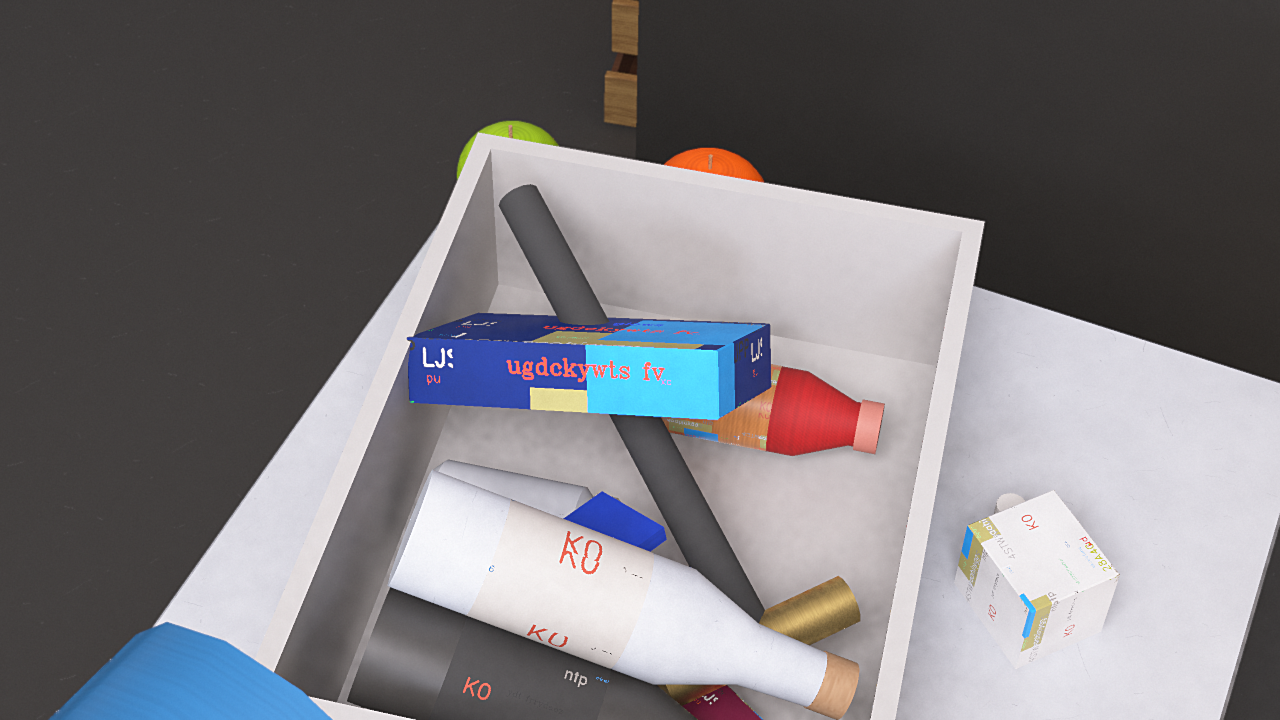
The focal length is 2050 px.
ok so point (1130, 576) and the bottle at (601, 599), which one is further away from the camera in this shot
Point (1130, 576)
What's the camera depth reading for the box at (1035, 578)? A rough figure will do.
1086 mm
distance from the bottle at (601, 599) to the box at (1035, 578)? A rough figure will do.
254 mm
